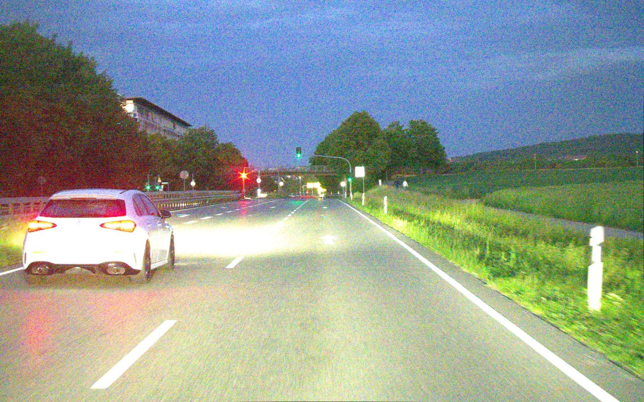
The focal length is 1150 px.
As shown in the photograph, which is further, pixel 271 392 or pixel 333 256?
pixel 333 256

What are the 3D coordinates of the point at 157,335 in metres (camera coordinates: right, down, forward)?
(-1.58, 1.34, 11.20)

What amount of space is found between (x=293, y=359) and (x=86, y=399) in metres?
2.26

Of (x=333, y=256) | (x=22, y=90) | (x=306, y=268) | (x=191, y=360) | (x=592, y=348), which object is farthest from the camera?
(x=22, y=90)

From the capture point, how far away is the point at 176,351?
10.2 m

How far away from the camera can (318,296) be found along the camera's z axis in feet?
49.7

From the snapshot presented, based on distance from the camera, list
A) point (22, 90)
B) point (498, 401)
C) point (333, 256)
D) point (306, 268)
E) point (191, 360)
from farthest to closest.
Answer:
point (22, 90), point (333, 256), point (306, 268), point (191, 360), point (498, 401)

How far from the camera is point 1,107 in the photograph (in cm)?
6502

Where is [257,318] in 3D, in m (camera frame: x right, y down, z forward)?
(-0.70, 1.35, 12.87)

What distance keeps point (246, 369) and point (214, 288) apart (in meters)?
6.73

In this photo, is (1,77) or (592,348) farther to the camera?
(1,77)

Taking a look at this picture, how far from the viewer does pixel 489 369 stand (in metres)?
9.34

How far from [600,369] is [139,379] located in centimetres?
372

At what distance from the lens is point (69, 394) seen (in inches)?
321

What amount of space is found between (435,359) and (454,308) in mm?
4049

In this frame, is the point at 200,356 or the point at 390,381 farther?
the point at 200,356

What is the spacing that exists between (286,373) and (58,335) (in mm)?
3125

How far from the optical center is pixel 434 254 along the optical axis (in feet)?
79.0

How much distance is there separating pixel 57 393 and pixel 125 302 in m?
6.16

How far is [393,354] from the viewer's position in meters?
10.1

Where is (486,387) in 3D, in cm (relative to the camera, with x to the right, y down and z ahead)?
(124, 140, 853)

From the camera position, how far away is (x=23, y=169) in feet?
249

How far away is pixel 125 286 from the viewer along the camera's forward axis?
644 inches
